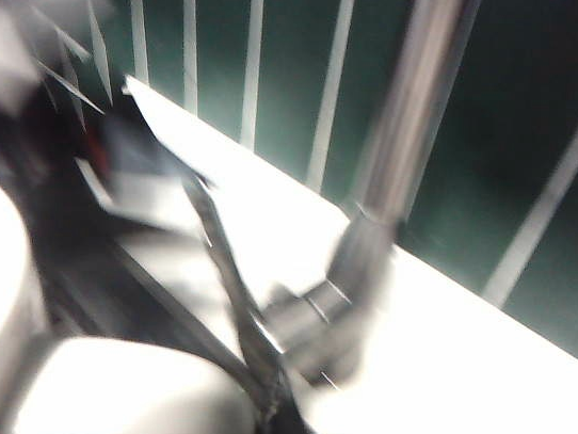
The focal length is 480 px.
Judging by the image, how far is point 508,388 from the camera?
0.326m

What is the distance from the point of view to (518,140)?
0.264m

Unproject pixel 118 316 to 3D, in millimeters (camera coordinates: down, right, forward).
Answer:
(68, -118, 342)

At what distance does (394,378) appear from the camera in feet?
1.113

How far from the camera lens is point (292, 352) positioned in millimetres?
245

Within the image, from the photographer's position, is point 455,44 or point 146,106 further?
point 146,106

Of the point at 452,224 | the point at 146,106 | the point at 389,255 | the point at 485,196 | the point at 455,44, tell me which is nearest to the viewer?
the point at 455,44

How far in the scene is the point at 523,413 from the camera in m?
0.325

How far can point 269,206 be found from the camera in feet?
1.377

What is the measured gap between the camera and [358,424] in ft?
1.019

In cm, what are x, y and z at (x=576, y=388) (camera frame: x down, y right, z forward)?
(10.2, 17.1, 29.0)

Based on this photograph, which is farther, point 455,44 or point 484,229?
point 484,229

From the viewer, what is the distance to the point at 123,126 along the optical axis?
24.8 centimetres

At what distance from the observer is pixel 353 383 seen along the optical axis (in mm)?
331

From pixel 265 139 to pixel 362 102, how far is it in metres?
0.109

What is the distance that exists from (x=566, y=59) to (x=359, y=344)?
19.7cm

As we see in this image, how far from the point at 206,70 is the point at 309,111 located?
0.119 m

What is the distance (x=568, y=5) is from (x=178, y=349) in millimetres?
296

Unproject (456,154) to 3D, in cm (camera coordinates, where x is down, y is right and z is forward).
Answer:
(-3.8, 10.2, 29.2)

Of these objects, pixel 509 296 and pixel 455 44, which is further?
pixel 509 296

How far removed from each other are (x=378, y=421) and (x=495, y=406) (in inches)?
3.30

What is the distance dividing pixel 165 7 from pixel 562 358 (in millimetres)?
407

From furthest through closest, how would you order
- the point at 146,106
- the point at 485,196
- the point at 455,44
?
1. the point at 146,106
2. the point at 485,196
3. the point at 455,44
